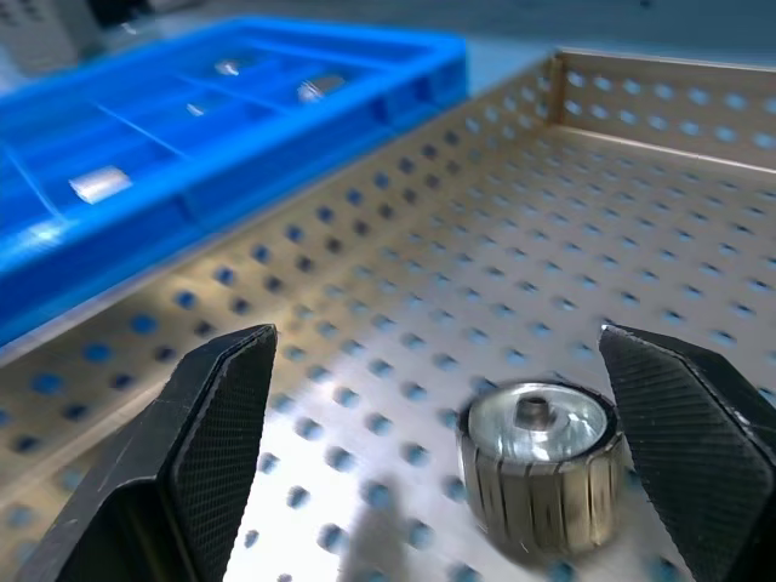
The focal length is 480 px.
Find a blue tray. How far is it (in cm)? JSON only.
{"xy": [138, 152], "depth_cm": 24.7}
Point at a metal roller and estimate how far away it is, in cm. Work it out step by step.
Pixel: (540, 443)
Edge pixels: (535, 381), (549, 554)
Span in pixels = √((549 - 535)² + (554 - 381)²) = 174 px
Actual span ≈ 4.0 cm
Distance from the camera = focal length × actual span / span in pixels = 480 × 4.0 / 174 = 11.0 cm
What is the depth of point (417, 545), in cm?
11.7
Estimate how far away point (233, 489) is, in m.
0.073
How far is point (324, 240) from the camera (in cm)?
19.1
